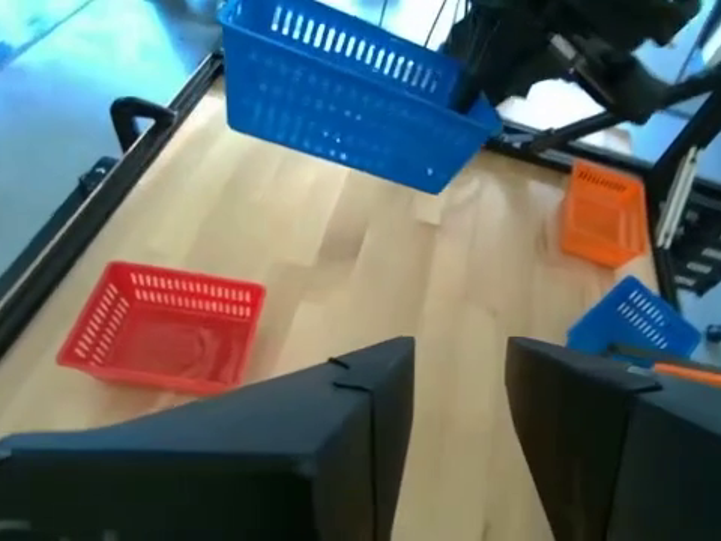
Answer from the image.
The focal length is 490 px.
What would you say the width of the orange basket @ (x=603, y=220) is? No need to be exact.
About 13 cm.
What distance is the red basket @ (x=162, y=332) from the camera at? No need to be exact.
About 50 cm.
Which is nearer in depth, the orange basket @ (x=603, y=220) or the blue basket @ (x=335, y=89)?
The blue basket.
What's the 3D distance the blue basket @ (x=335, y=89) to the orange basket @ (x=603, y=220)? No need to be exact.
About 58 cm.
